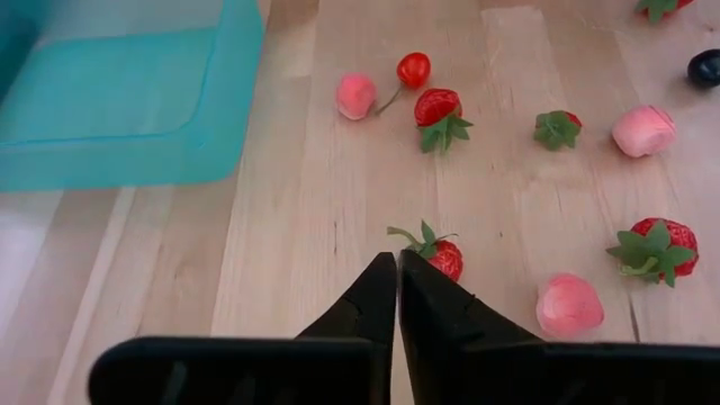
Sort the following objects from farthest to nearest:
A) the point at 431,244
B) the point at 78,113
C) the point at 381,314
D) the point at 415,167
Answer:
the point at 78,113
the point at 415,167
the point at 431,244
the point at 381,314

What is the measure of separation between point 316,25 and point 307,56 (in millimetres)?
38

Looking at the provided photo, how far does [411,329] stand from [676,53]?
12.19 inches

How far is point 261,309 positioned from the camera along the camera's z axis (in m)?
0.213

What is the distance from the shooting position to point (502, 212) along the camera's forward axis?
8.79 inches

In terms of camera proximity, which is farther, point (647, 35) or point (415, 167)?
point (647, 35)

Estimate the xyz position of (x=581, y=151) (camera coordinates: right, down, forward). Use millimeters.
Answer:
(142, -36, 236)

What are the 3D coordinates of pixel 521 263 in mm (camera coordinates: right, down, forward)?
(90, 33, 208)

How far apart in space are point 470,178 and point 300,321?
138 mm

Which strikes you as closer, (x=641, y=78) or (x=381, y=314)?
(x=381, y=314)

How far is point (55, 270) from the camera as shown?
24.5cm

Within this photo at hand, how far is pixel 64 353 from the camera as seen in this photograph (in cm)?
21.5

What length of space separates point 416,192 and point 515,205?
0.061 m

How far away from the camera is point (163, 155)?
227 mm

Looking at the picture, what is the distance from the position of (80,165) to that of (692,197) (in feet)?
1.254

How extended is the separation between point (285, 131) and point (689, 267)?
0.833ft

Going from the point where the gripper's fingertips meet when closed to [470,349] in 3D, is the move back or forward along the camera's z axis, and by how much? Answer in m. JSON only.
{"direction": "back", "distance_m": 0.054}

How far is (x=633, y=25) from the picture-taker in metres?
0.275

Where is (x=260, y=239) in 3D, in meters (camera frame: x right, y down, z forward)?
(-0.066, 0.021, 0.234)

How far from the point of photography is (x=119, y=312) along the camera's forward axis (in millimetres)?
224

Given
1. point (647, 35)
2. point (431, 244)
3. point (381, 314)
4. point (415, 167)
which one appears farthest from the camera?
point (647, 35)

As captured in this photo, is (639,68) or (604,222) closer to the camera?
(604,222)

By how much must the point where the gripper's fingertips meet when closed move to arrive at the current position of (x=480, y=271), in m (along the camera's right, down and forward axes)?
(0.057, 0.018, 0.099)

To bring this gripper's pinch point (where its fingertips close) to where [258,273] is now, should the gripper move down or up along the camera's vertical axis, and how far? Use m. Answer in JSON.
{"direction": "down", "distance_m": 0.023}

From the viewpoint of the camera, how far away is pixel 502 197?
22.8cm

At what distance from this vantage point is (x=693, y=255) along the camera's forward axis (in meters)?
0.174

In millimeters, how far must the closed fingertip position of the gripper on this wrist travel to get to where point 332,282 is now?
113
